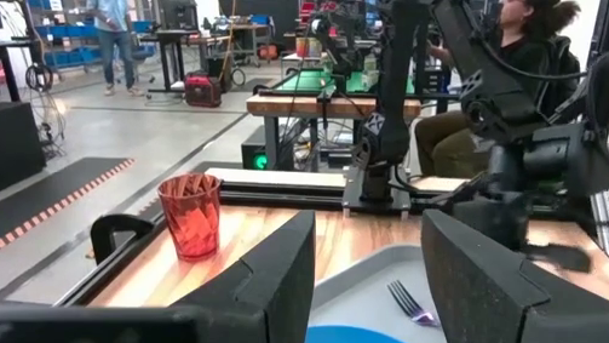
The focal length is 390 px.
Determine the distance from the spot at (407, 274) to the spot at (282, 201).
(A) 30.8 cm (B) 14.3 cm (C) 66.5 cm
(A) 30.8 cm

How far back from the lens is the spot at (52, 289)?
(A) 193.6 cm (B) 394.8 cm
(A) 193.6 cm

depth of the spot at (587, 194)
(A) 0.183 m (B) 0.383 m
(B) 0.383 m

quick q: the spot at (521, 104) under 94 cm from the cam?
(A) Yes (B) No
(A) Yes

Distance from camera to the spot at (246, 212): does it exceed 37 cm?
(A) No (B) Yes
(B) Yes

